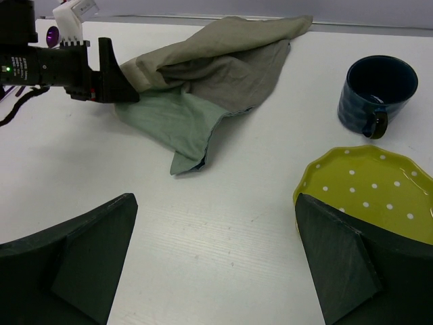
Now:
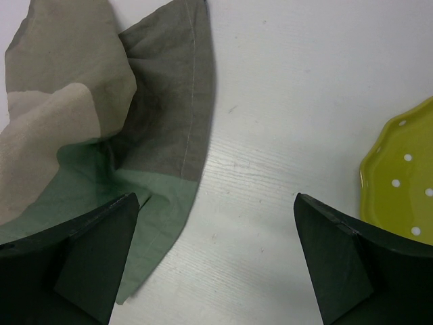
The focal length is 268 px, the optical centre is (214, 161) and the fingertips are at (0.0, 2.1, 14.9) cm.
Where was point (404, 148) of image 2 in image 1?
[322, 182]
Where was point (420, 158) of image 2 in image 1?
[333, 188]
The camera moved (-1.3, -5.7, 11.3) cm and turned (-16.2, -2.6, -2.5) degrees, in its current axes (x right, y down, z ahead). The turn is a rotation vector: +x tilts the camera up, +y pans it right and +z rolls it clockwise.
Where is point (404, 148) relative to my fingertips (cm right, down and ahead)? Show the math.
Same point in image 1: (322, 182)
Lens distortion: small
With the camera's turn undone = (322, 182) rotated by (16.2, 2.6, 2.5) degrees = (339, 110)
Shift in x = 339 - 404 = -65 px
Pixels from centre = 339 - 214 = 125 px
Depth = (focal length · move right - pixels from centre · move ahead) / shift = (268 · (-1.3) - 125 · 11.3) / (-65) = (-348.4 - 1412.5) / (-65) = -1760.9 / (-65) = 27.1 cm
Right of the camera ≈ 19.6 cm
Down from the camera ≈ -1.3 cm
Offset = (right, down, depth) - fingertips = (19.6, -1.3, 27.1) - (0.0, 2.1, 14.9) = (19.6, -3.4, 12.2) cm
Between the fingers? no
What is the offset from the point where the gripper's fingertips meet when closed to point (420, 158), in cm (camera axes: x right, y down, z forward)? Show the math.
Same point in image 1: (333, 188)
Lens distortion: small
With the camera's turn undone = (333, 188) rotated by (16.2, 2.6, 2.5) degrees = (349, 117)
Shift in x = 349 - 420 = -71 px
Pixels from centre = 349 - 214 = 135 px
Depth = (focal length · move right - pixels from centre · move ahead) / shift = (268 · (-1.3) - 135 · 11.3) / (-71) = (-348.4 - 1525.5) / (-71) = -1873.9 / (-71) = 26.4 cm
Right of the camera ≈ 20.7 cm
Down from the camera ≈ -0.3 cm
Offset = (right, down, depth) - fingertips = (20.7, -0.3, 26.4) - (0.0, 2.1, 14.9) = (20.7, -2.4, 11.5) cm
Between the fingers? no
